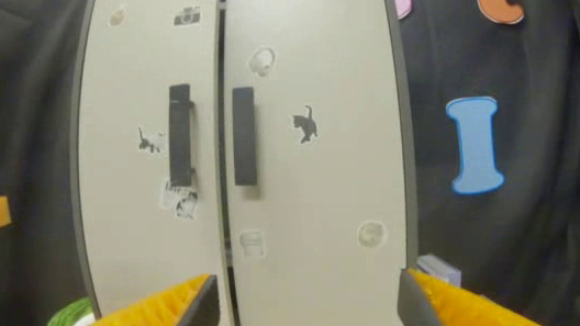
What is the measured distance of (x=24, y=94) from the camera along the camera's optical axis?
84.6cm

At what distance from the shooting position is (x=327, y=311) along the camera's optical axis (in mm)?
470

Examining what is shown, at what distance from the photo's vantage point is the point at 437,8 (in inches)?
36.20

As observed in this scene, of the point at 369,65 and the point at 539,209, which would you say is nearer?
the point at 369,65

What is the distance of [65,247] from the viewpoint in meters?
1.016

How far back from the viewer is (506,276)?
92.3cm

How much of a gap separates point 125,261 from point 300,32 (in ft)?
1.556

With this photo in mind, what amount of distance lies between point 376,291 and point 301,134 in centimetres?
27.7

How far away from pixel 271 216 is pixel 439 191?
647 mm

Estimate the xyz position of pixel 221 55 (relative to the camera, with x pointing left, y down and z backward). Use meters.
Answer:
(0.103, -0.179, -0.490)

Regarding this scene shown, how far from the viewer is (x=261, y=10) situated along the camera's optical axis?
48.4 centimetres

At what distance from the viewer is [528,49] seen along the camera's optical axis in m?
0.864

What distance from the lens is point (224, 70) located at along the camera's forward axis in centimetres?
48.7

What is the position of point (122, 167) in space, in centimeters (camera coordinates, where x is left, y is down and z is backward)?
(25.0, 1.2, -48.3)

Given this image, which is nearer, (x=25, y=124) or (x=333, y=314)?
(x=333, y=314)

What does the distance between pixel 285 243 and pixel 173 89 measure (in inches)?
11.40

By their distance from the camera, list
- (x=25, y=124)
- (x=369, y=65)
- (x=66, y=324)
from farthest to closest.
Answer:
(x=25, y=124)
(x=66, y=324)
(x=369, y=65)

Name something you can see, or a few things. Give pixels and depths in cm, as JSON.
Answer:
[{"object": "pale shoe cabinet", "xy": [260, 169], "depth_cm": 47.9}, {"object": "small box", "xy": [443, 269], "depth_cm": 60.6}]
